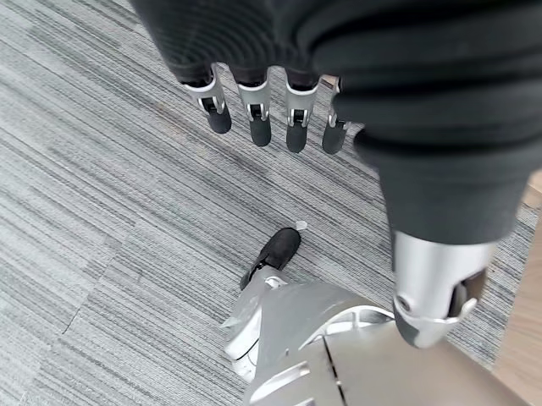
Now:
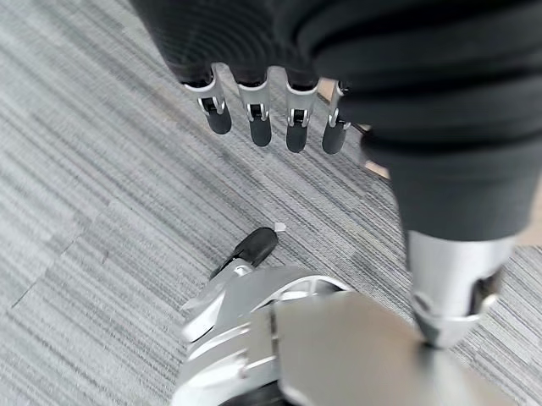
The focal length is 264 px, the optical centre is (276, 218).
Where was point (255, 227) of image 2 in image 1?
[277, 228]
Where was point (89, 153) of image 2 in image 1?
[108, 178]
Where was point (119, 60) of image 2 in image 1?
[121, 80]
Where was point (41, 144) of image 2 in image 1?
[62, 175]
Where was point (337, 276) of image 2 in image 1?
[366, 267]
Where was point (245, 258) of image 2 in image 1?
[272, 264]
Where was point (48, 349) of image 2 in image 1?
[102, 368]
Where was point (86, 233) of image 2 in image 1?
[119, 255]
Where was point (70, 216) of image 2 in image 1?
[101, 241]
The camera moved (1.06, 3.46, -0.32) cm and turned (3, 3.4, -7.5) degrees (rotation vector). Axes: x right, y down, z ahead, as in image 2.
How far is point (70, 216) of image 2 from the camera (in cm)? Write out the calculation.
Match in image 1: (101, 241)
Lens distortion: small
With the camera's turn undone = (101, 241) rotated by (-3, -3.4, 7.5) degrees = (74, 231)
Shift in y = 231 - 216 = 15 px
Pixels from centre = 231 - 218 = 13 px
Depth = (focal length * move down - pixels from centre * move ahead) / shift = (264 * 3.46 - 13 * (-0.32)) / 15 = (913.44 - (-4.16)) / 15 = 917.6 / 15 = 61.2 cm
